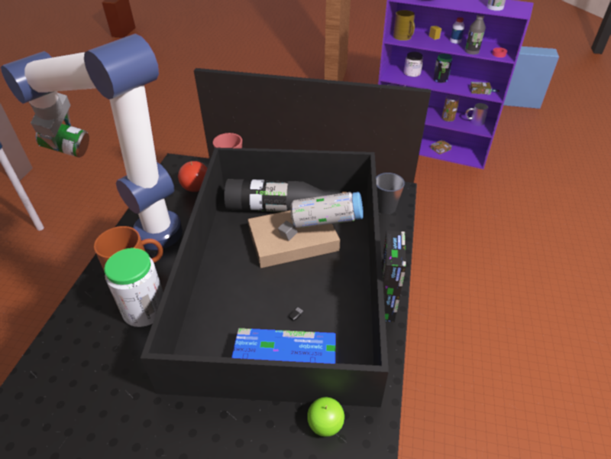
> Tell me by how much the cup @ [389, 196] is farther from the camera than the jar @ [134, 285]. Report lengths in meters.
0.27
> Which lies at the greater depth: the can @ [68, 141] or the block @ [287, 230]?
can
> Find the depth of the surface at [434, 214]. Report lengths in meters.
2.25
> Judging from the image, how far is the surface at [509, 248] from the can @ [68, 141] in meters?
1.75
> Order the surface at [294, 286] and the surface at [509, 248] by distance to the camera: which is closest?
surface at [294, 286]
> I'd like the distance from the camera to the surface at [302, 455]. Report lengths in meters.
0.79
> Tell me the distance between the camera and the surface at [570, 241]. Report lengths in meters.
2.12
